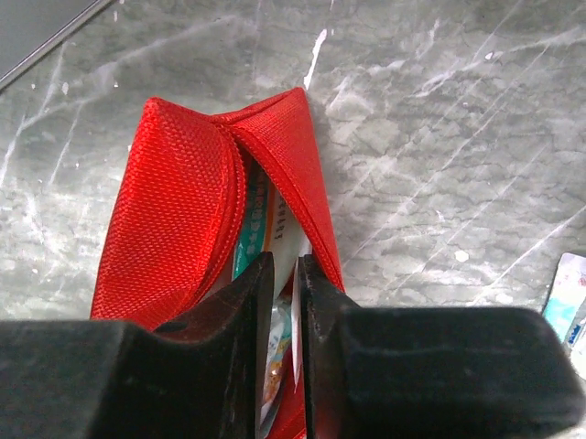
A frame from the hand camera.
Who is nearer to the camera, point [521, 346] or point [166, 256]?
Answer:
Point [521, 346].
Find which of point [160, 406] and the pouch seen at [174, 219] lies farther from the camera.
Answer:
The pouch seen at [174, 219].
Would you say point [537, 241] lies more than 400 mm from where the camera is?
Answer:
No.
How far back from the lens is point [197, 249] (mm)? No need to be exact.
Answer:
99 mm.
